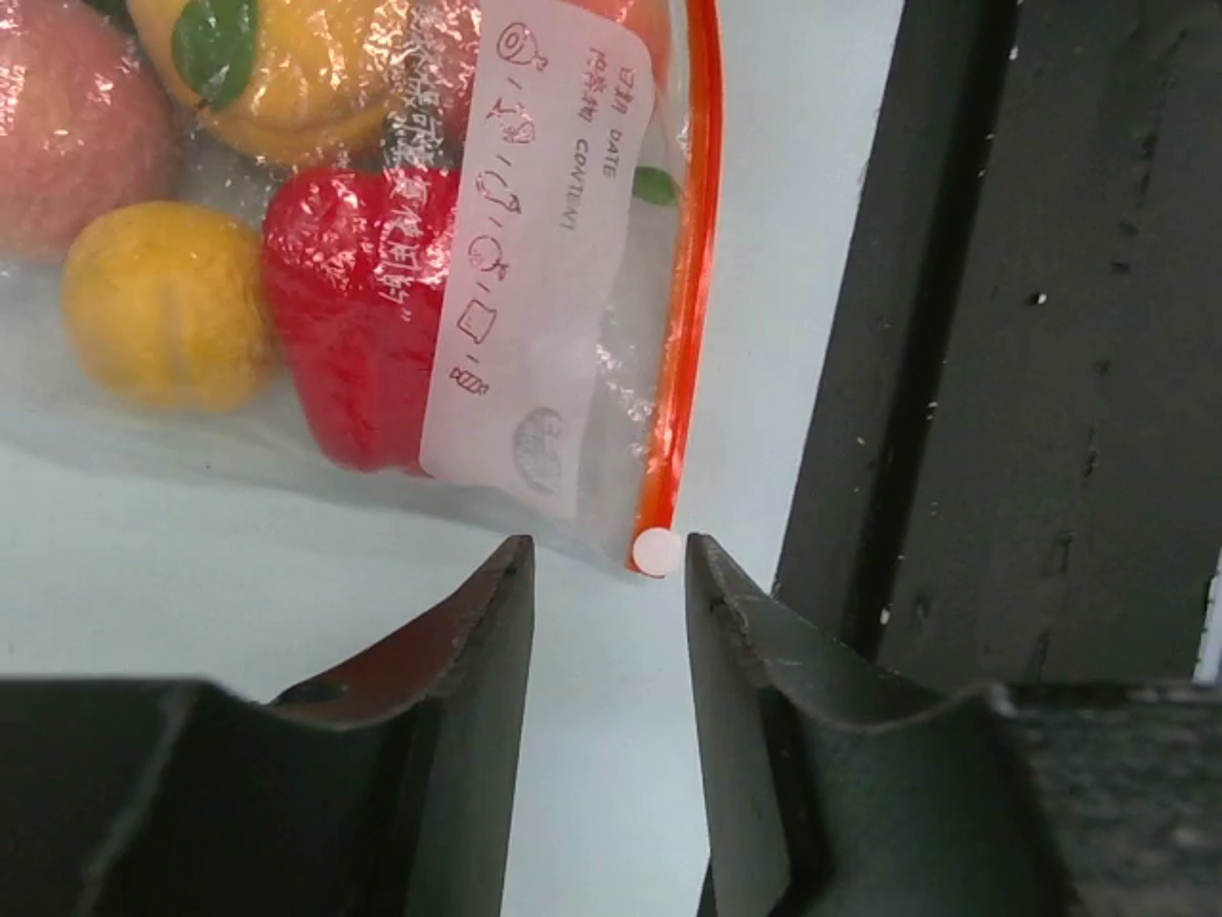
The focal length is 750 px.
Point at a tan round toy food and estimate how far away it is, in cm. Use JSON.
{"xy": [167, 325], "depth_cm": 19.7}
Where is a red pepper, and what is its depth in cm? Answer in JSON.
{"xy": [354, 239], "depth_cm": 19.0}
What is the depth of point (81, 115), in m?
0.19
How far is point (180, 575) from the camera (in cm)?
25.0
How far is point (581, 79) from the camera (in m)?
0.19
